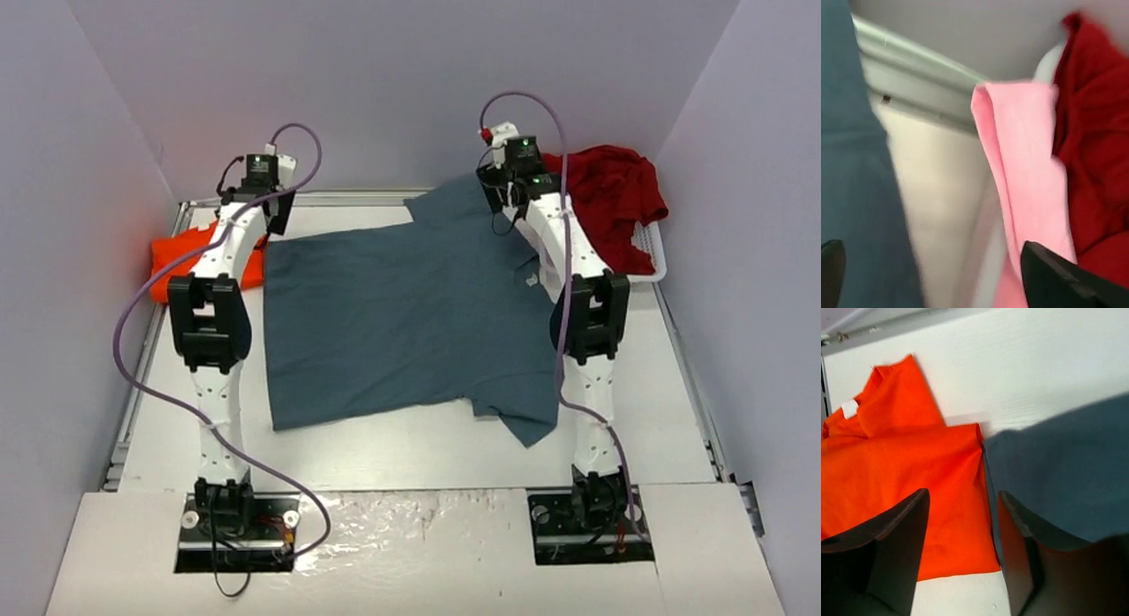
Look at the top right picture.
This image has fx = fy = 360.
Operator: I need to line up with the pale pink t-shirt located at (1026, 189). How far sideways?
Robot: 6 centimetres to the right to line up with the pale pink t-shirt located at (1026, 189).
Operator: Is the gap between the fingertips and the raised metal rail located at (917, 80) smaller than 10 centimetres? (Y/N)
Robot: N
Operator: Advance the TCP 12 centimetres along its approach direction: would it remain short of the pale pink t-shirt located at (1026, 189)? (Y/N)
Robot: N
